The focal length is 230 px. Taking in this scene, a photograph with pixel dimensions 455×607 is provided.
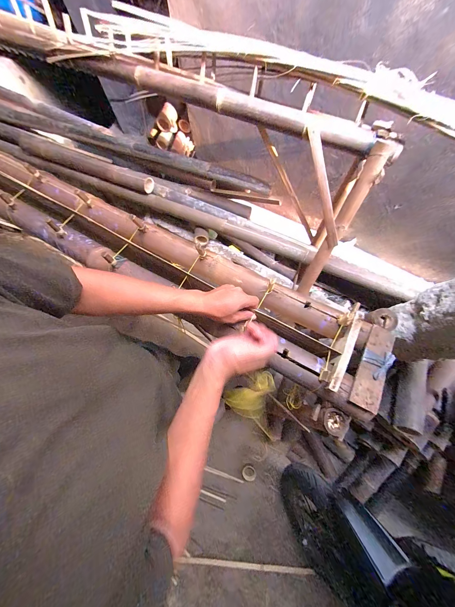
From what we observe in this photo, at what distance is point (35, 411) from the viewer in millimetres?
188

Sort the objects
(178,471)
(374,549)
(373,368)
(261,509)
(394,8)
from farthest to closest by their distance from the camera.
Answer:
1. (261,509)
2. (374,549)
3. (394,8)
4. (373,368)
5. (178,471)

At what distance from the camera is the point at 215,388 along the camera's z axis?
36.3cm

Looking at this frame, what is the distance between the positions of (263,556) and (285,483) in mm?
330

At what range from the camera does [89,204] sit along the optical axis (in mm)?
647

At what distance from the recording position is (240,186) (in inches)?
48.08

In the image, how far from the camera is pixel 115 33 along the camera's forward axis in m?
0.927

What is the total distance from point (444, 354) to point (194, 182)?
1.338 m

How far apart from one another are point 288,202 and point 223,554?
1.922 metres

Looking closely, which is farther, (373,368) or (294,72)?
(294,72)

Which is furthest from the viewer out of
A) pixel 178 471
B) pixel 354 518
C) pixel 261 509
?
pixel 261 509

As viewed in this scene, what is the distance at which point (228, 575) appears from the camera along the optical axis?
3.742ft

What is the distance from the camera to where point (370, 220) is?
118.4cm

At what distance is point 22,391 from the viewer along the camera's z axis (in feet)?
0.608

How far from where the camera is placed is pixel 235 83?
34.34 inches

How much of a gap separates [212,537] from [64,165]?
214.8 centimetres

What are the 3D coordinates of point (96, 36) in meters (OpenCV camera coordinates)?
(-0.532, -1.086, 0.924)

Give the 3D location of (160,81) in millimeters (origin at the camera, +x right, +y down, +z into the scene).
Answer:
(-236, -782, 801)

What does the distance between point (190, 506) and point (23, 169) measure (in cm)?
99.9

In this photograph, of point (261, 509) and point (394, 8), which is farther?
point (261, 509)

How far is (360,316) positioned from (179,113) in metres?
1.459

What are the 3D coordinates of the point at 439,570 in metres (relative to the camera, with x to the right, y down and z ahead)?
(0.683, 0.857, 0.730)
